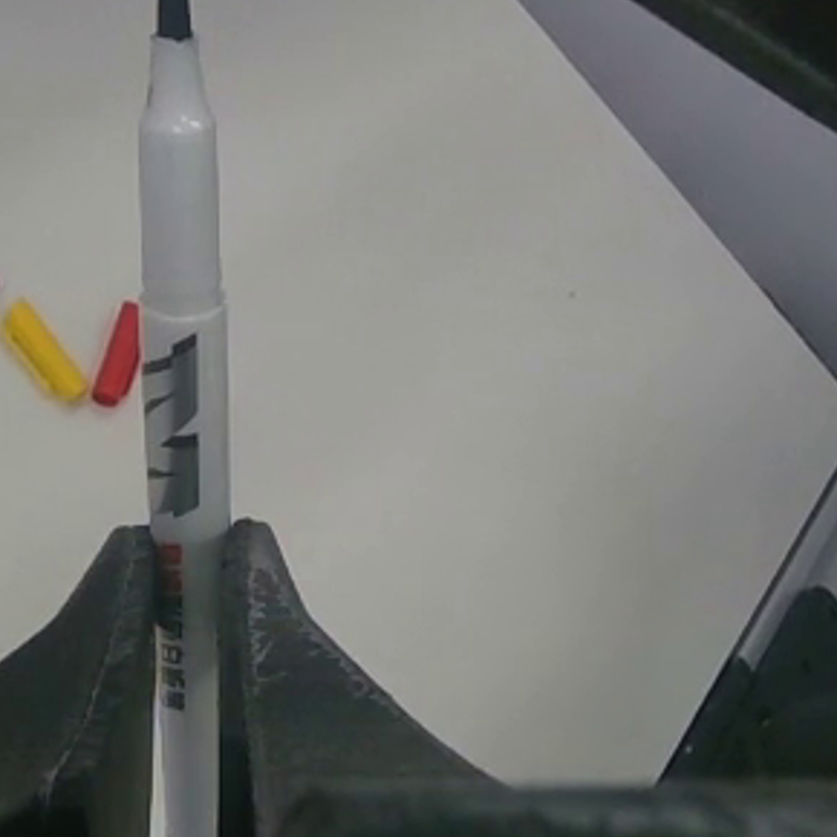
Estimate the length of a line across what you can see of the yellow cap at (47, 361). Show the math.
Actual span ≈ 4.0 cm
Edge pixels: (10, 311), (75, 399)
Span in pixels = √((75 - 10)² + (399 - 311)²) = 109 px
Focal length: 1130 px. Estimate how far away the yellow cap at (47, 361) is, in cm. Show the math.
Distance from the camera = focal length · actual span / span in pixels = 1130 · 4.0 / 109 = 41.5 cm
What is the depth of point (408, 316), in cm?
51.3
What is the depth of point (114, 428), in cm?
41.8
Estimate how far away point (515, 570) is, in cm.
48.0
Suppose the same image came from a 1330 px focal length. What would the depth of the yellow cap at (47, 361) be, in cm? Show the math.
Distance from the camera = focal length · actual span / span in pixels = 1330 · 4.0 / 109 = 48.8 cm
